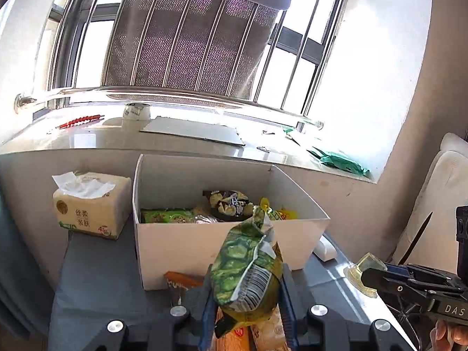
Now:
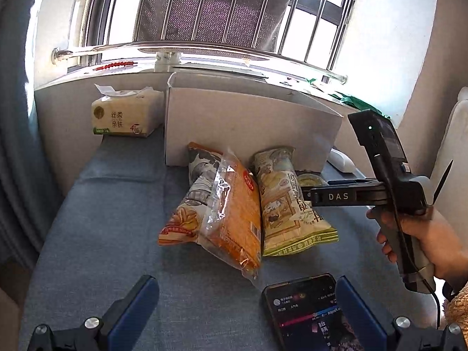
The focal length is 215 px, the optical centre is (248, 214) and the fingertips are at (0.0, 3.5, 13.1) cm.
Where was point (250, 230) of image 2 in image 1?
out of view
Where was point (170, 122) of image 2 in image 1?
[142, 255]
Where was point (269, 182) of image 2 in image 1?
[263, 326]
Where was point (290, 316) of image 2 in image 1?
out of view
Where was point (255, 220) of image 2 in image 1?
out of view
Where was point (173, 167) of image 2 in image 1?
[152, 291]
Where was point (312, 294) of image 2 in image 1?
out of view
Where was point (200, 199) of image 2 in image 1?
out of view
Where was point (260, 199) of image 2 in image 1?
[255, 344]
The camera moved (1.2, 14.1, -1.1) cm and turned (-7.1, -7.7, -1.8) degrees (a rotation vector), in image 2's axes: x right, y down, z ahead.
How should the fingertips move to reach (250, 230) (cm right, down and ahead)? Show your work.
Same point in image 1: out of view, so can't triangulate
Estimated depth ≈ 19.8 cm
Right of the camera = (x - centre x) × depth / focal length = (250 - 248) × 19.8 / 215 = 0.2 cm
Down from the camera = (y - centre y) × depth / focal length = (230 - 214) × 19.8 / 215 = 1.5 cm
Offset = (right, down, depth) - fingertips = (0.2, 1.5, 19.8) - (0.0, 3.5, 13.1) = (0.2, -2.0, 6.7) cm
Would the fingertips close on that exact spot? no
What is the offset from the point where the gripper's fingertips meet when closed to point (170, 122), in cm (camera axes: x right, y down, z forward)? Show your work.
Same point in image 1: (142, 255)
Lens distortion: too large to triangulate
Estimated depth ≈ 25.7 cm
Right of the camera ≈ -10.6 cm
Down from the camera ≈ -12.4 cm
Offset = (right, down, depth) - fingertips = (-10.6, -12.4, 25.7) - (0.0, 3.5, 13.1) = (-10.6, -15.9, 12.6) cm
Would the fingertips close on that exact spot? no
